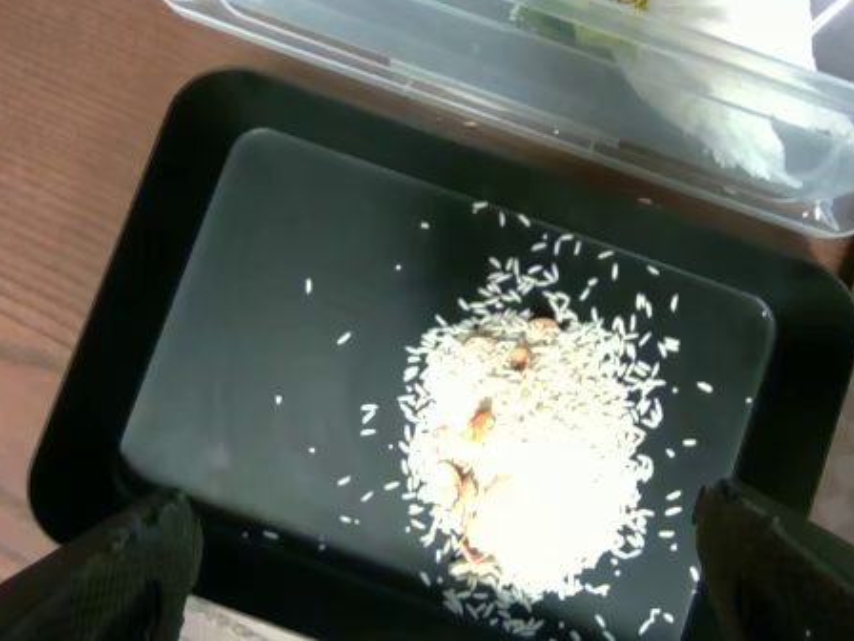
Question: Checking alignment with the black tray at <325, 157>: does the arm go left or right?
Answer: Left

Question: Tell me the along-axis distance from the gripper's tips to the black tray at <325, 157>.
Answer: About 0.196 metres

